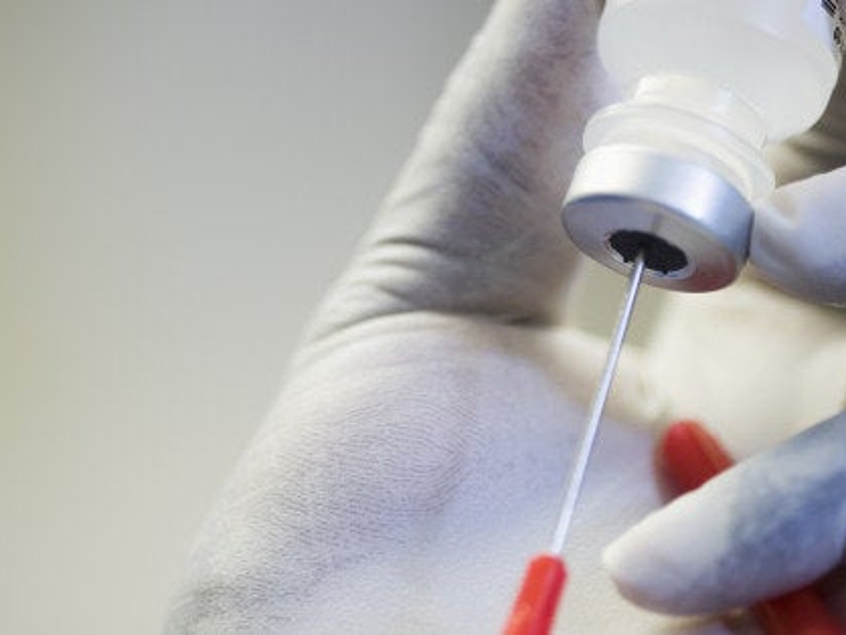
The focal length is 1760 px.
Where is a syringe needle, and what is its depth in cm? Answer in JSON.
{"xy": [598, 407], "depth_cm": 18.1}
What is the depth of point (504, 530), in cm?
20.0
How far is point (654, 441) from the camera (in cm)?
20.7
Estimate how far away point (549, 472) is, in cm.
20.4
